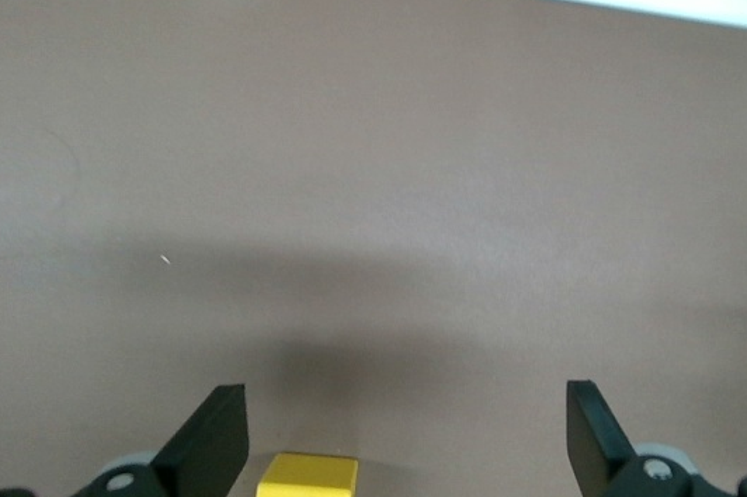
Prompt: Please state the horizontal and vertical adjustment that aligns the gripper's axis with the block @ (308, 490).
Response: left 6 centimetres, down 11 centimetres

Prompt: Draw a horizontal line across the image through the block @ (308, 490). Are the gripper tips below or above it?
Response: above

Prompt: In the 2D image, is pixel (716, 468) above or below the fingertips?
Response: below

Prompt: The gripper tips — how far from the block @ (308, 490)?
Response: 16 centimetres

